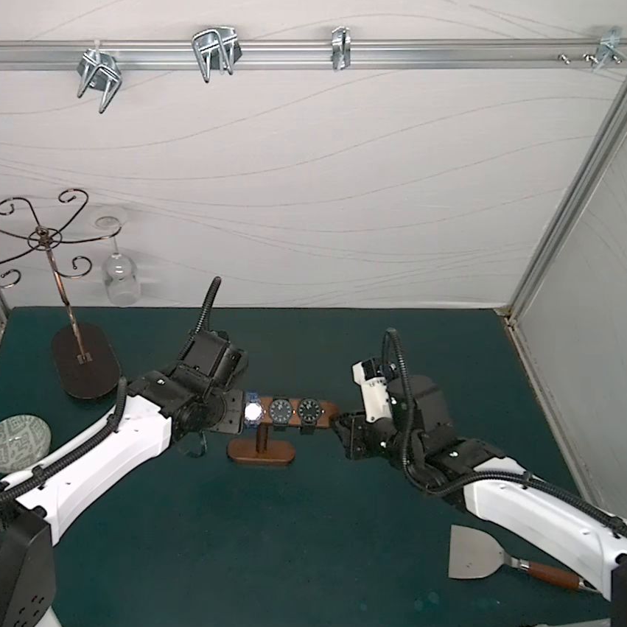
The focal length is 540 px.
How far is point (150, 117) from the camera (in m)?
0.908
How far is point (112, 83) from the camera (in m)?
0.807
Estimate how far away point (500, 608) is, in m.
0.833
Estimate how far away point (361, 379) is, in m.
0.804
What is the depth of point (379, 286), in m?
1.206
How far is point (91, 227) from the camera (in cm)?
91.4
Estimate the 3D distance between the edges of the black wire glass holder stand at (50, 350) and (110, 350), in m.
0.127
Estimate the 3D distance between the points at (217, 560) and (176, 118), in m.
0.743
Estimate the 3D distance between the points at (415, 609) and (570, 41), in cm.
90.1
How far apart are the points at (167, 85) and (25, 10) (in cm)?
22.4
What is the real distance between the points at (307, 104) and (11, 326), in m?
0.797
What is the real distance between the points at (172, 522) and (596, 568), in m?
0.626
